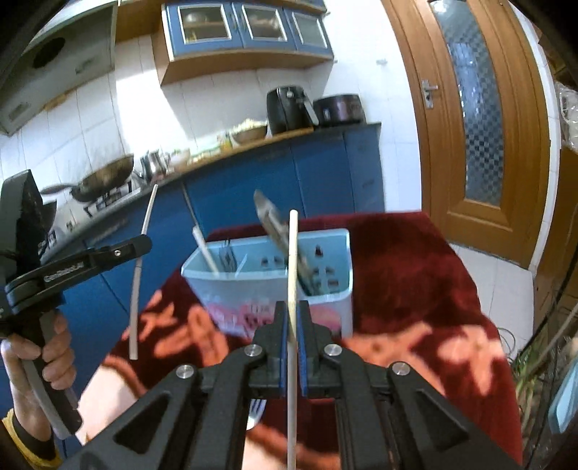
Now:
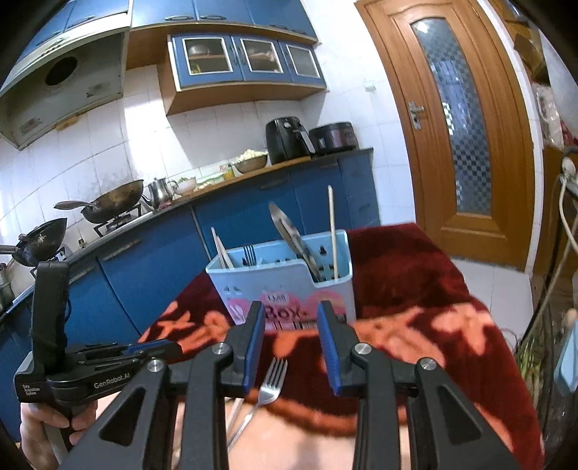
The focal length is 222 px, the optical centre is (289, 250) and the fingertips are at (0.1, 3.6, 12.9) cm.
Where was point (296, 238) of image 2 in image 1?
[285, 236]
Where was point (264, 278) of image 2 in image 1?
[245, 288]
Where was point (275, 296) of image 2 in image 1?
[259, 307]
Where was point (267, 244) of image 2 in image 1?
[252, 240]
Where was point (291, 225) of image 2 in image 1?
[280, 219]
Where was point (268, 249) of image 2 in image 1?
[253, 247]
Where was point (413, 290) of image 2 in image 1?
[419, 300]
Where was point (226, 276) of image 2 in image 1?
[202, 281]
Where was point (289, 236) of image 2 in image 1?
[278, 233]
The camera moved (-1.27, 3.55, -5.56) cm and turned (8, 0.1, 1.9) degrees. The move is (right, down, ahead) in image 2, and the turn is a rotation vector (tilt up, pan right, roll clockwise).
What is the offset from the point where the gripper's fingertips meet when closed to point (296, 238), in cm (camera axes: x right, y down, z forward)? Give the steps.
Same point in image 1: (285, 236)
Lens distortion: small
Without the rotation = (285, 236) rotated by (-8, -0.1, -1.9) degrees = (285, 267)
Shift in y = 267 - 238 = 29 px
Pixels from centre = 267 - 250 = 17 px
Depth = (focal length * move down - pixels from centre * move ahead) / shift = (222 * 3.55 - 17 * (-5.56)) / 29 = (788.1 - (-94.52)) / 29 = 882.62 / 29 = 30.4 cm
Right of the camera = (x - centre x) * depth / focal length = (296 - 289) * 30.4 / 222 = 1.0 cm
Down from the camera = (y - centre y) * depth / focal length = (238 - 250) * 30.4 / 222 = -1.6 cm
From the fingertips = (right, down, depth) - fingertips = (1.0, -1.6, 30.4) - (0.1, 3.6, 12.9) = (0.9, -5.2, 17.5) cm
Between the fingers? no
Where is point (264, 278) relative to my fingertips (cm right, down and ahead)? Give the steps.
Same point in image 1: (245, 288)
Lens distortion: small
Without the rotation = (245, 288) rotated by (-8, -0.1, -1.9) degrees = (245, 322)
Shift in y = 322 - 278 = 44 px
Pixels from centre = 322 - 250 = 72 px
Depth = (focal length * move down - pixels from centre * move ahead) / shift = (222 * 3.55 - 72 * (-5.56)) / 44 = (788.1 - (-400.32)) / 44 = 1188.42 / 44 = 27.0 cm
Right of the camera = (x - centre x) * depth / focal length = (264 - 289) * 27.0 / 222 = -3.0 cm
Down from the camera = (y - centre y) * depth / focal length = (278 - 250) * 27.0 / 222 = 3.4 cm
From the fingertips = (right, down, depth) - fingertips = (-3.0, 3.4, 27.0) - (0.1, 3.6, 12.9) = (-3.1, -0.2, 14.1) cm
Between the fingers? no
